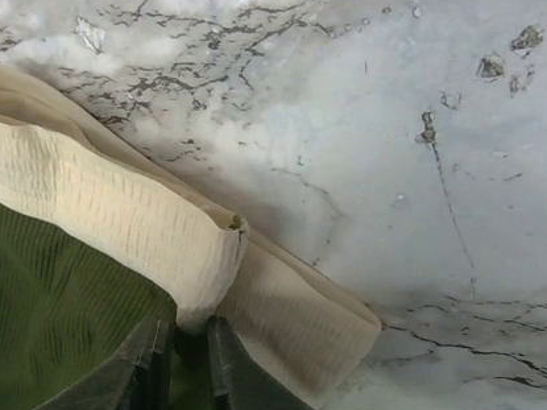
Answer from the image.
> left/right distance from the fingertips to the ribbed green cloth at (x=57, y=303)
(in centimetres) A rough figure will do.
left 5 cm
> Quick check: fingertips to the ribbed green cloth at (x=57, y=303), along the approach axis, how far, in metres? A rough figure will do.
about 0.03 m
